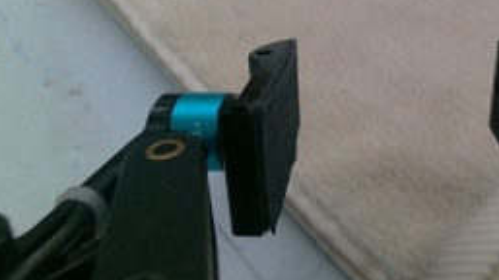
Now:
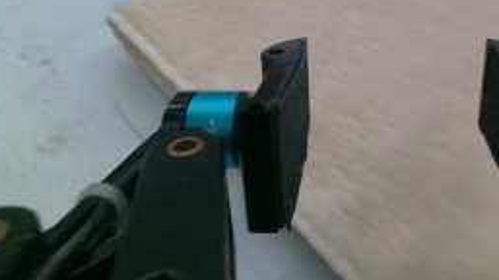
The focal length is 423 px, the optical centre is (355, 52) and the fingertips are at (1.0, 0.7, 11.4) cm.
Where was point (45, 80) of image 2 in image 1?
[74, 115]
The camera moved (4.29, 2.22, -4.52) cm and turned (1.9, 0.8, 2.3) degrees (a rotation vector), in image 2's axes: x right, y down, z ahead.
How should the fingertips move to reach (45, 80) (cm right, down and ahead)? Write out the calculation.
In image 1: (74, 115)
Lens distortion: small
Without the rotation = (74, 115) rotated by (-1.9, -0.8, -2.3) degrees = (67, 142)
Parallax in y = 142 - 80 = 62 px
Pixels from centre = 142 - 52 = 90 px
Depth = (focal length · move down - pixels from centre · move ahead) / parallax = (423 · 2.22 - 90 · (-4.52)) / 62 = (939.06 - (-406.8)) / 62 = 1345.86 / 62 = 21.7 cm
Right of the camera ≈ -16.1 cm
Down from the camera ≈ 1.5 cm
From the fingertips = (right, down, depth) - fingertips = (-16.1, 1.5, 21.7) - (1.0, 0.7, 11.4) = (-17.1, 0.8, 10.3) cm
If I closed now, would that point be between the fingertips? no
